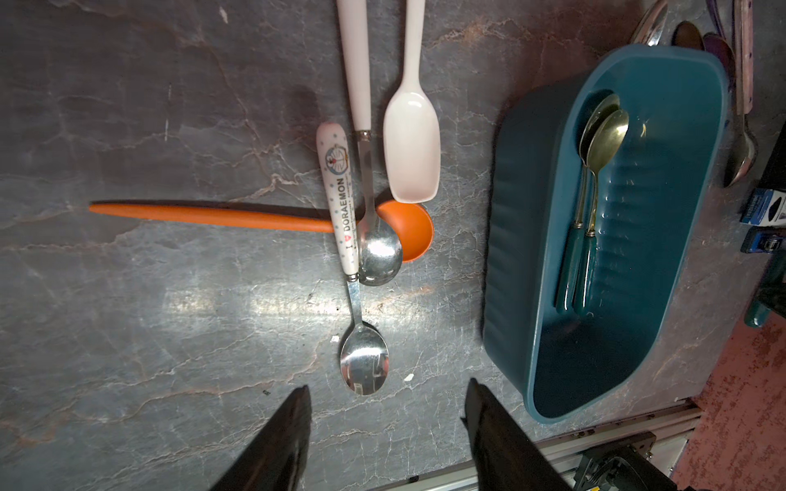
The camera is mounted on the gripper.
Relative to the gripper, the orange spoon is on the right.
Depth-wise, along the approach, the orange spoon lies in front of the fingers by 104 mm.
